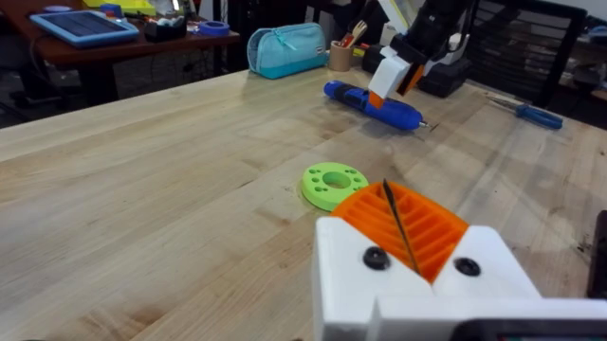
Let's figure out how wide the teal pouch is. Tell me briefly.
The teal pouch measures 0.099 metres across.
The teal pouch is how far from the camera? Tell me briefly.
From the viewpoint of this photo, the teal pouch is 0.731 metres away.
How far away does the blue electric screwdriver sit from the point where this was shot? Tell me briefly.
The z-distance from the camera to the blue electric screwdriver is 0.607 metres.
